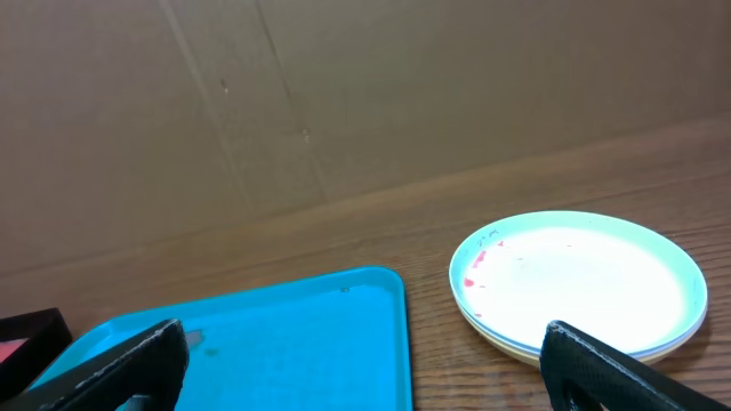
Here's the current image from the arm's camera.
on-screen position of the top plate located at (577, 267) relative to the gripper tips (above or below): Above.
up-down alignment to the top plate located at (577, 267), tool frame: 12.4 cm down.
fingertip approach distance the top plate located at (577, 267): 21.5 cm.
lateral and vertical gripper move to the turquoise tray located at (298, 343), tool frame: 6.3 cm to the left, then 20.3 cm down.
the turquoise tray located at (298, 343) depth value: 36.2 cm.
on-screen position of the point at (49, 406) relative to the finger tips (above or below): Below.
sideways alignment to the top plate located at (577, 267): 19.8 cm to the right.
